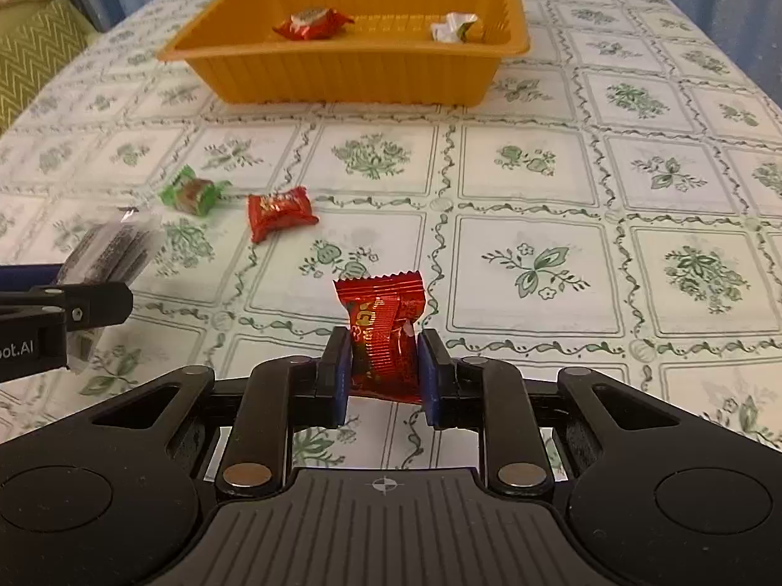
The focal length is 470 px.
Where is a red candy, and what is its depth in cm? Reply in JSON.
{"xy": [383, 332], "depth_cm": 13.5}
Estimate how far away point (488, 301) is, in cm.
21.9
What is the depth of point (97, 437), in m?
0.058
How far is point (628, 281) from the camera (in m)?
0.217
